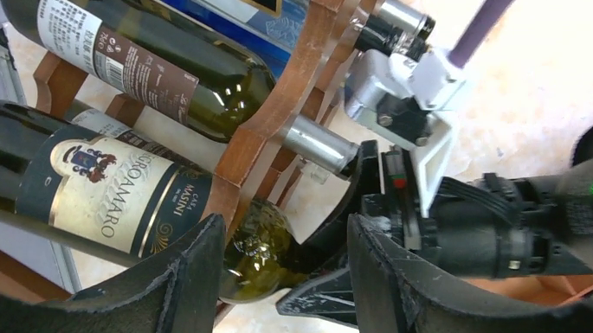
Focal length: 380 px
Which is more close to camera, the wine rack or the dark labelled bottle at (x=78, y=11)? Answer: the wine rack
From the image, estimate how long the brown label at (x=139, y=73) really is. (in m) Answer: 0.077 metres
Give the depth of the brown label at (x=139, y=73) relative to the camera. (in m) Answer: 0.261 metres
